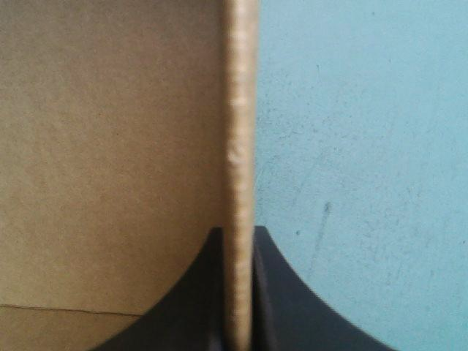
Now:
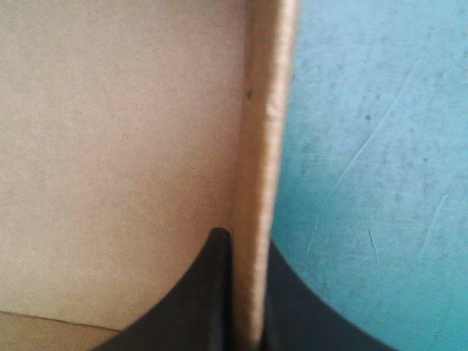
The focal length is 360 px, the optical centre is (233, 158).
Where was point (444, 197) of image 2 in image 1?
[260, 169]
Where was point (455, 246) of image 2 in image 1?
[266, 191]
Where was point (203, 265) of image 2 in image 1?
on the gripper
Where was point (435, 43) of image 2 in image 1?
[255, 107]
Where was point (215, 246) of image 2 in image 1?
on the gripper
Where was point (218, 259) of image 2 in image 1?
on the gripper
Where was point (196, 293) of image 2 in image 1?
on the gripper
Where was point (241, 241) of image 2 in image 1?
on the gripper
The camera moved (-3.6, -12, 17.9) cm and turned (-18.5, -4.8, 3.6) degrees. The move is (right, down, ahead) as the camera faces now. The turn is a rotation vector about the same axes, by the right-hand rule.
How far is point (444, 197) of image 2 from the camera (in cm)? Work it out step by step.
In image 1: (260, 169)
Lens distortion: small
Corrected for the turn = (260, 169) rotated by (18.5, 4.8, -3.6) degrees = (290, 46)
Parallax in x = 290 - 444 = -154 px
Pixels from centre = 290 - 233 = 57 px
Depth = (focal length · move right - pixels from centre · move ahead) / parallax = (360 · (-3.6) - 57 · 17.9) / (-154) = (-1296 - 1020.3) / (-154) = -2316.3 / (-154) = 15.0 cm
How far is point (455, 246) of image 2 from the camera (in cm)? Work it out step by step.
In image 1: (266, 191)
Lens distortion: small
Corrected for the turn = (266, 191) rotated by (18.5, 4.8, -3.6) degrees = (296, 70)
Parallax in y = 70 - 246 = -176 px
Pixels from centre = 70 - 158 = -88 px
Depth = (focal length · move down - pixels from centre · move ahead) / parallax = (360 · (-12) - (-88) · 17.9) / (-176) = (-4320 - (-1575.2)) / (-176) = -2744.8 / (-176) = 15.6 cm
